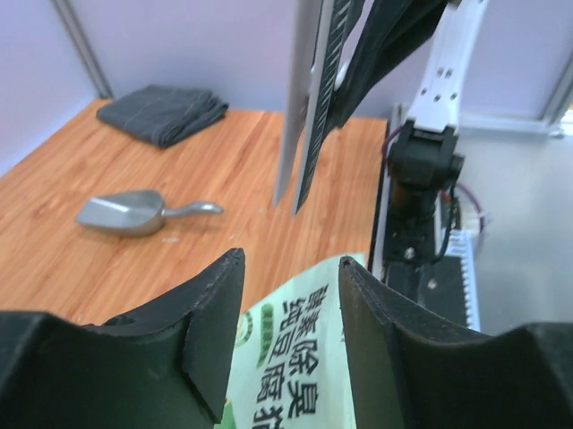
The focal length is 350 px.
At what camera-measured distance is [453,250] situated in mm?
480

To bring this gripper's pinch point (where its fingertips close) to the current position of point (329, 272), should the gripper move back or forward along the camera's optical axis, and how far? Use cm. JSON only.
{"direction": "forward", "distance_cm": 14.3}

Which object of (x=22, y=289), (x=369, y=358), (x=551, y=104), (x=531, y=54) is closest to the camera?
(x=369, y=358)

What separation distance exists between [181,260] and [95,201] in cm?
18.5

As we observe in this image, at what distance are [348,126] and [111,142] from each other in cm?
49.1

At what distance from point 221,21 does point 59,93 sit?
413 mm

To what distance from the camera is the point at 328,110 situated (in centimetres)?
16.1

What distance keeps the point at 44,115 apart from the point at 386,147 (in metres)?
0.73

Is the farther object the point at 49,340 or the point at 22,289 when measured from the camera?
the point at 22,289

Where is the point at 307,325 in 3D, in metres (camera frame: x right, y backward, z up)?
(0.011, -0.257, -0.079)

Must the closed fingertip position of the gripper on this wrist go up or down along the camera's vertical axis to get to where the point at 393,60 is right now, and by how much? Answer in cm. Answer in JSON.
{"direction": "up", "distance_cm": 10.0}

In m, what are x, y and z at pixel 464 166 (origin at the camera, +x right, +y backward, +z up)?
(0.296, -0.598, 0.088)

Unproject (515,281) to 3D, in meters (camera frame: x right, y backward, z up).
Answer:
(0.285, -0.442, -0.081)

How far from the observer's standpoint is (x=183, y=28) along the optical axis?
733mm

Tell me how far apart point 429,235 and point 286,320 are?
0.29 m

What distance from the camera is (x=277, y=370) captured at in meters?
0.25

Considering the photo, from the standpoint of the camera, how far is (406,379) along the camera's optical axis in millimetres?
64

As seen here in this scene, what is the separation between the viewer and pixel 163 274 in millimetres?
487

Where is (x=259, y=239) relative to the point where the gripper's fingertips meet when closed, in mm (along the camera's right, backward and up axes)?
(-48, -369, -14)

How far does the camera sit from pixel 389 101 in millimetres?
734

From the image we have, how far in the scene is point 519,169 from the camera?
58.6cm

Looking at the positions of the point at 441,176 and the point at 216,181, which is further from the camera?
the point at 216,181

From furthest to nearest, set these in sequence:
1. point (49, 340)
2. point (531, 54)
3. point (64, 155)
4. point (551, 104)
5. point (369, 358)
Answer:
point (64, 155) > point (551, 104) > point (531, 54) > point (369, 358) > point (49, 340)

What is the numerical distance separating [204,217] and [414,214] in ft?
1.05

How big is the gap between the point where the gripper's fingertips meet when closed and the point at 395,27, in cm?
11.5

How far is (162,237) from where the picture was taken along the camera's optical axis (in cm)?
53.5
